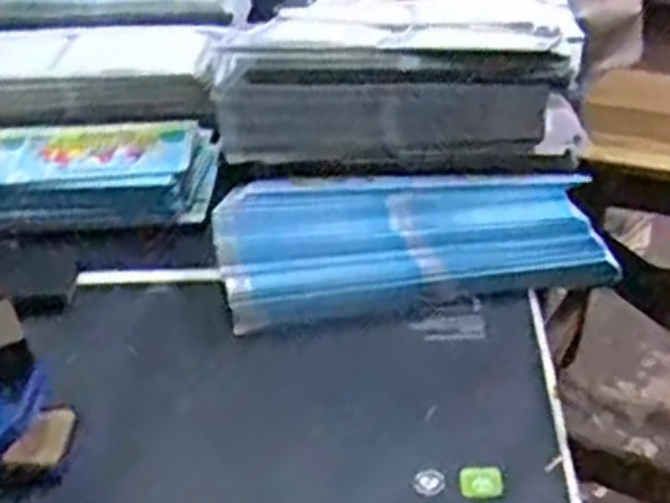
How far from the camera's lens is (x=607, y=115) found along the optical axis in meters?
1.322

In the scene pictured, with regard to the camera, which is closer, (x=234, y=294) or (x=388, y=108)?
(x=234, y=294)

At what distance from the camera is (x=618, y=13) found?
200.2 centimetres

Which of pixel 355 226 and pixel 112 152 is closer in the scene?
pixel 355 226

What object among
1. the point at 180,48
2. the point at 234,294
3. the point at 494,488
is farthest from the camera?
the point at 180,48

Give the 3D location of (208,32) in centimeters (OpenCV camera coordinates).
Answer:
(-13.9, -24.2, 105.9)

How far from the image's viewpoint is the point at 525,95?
2.898 ft

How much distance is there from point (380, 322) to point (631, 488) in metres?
0.871

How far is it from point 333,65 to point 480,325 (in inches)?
11.71

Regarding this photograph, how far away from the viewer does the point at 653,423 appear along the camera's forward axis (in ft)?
6.089

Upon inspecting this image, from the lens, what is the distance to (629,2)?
2002 millimetres

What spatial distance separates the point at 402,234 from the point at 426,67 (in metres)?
0.171

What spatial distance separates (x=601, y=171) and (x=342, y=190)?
568 millimetres

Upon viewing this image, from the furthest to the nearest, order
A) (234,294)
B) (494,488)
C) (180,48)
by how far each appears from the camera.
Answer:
(180,48)
(234,294)
(494,488)

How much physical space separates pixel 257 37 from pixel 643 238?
4.480ft

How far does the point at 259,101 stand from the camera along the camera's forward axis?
0.930 metres

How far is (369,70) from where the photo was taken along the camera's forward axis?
2.915 feet

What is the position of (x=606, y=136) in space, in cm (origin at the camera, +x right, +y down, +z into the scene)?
(37.4, -15.9, 130.9)

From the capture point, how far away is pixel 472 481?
61.5cm

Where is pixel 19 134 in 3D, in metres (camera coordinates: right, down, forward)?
(-0.306, -0.114, 0.943)

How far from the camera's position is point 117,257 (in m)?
0.915

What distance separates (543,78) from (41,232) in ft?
1.597

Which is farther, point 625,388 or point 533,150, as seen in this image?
point 625,388
